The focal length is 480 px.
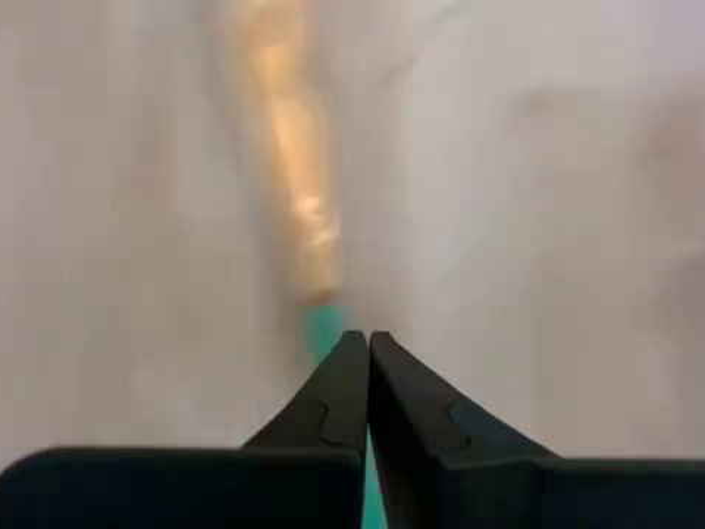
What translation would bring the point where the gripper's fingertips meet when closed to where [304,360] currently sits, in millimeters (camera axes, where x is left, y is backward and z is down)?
(20, -55, 14)

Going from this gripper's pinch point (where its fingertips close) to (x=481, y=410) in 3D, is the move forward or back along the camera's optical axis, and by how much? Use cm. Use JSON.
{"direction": "back", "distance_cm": 3.9}

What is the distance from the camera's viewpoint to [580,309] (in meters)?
0.190

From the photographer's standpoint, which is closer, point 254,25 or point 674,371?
point 254,25

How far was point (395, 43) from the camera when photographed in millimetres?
170

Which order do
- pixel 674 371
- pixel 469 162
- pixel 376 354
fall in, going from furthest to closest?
pixel 674 371
pixel 469 162
pixel 376 354

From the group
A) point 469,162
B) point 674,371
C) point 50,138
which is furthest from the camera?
point 674,371

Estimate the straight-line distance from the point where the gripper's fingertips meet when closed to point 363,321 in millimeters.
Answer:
59

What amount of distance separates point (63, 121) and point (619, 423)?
0.232m

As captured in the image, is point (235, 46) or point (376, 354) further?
point (235, 46)

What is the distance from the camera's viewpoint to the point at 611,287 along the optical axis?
19.3 centimetres

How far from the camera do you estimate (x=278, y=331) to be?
6.37 inches

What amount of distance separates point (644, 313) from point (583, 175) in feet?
0.200

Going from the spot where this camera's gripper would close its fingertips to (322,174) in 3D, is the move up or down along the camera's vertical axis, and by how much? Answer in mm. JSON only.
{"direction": "up", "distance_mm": 51}

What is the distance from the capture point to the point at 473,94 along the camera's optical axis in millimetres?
177

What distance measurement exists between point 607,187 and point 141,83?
17.5 centimetres

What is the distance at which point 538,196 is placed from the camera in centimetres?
18.4

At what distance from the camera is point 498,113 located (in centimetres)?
18.0

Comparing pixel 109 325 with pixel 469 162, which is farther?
pixel 469 162

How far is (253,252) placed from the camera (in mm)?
159

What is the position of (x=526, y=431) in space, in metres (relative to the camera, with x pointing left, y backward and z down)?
(-0.066, -0.185, 0.064)

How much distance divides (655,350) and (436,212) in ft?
0.357

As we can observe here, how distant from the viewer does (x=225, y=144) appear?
0.157 metres

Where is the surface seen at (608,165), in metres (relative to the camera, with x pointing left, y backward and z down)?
(-0.100, -0.191, -0.039)

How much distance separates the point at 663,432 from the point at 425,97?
16.5cm

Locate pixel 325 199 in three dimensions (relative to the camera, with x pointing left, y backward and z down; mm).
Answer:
(10, -165, -23)
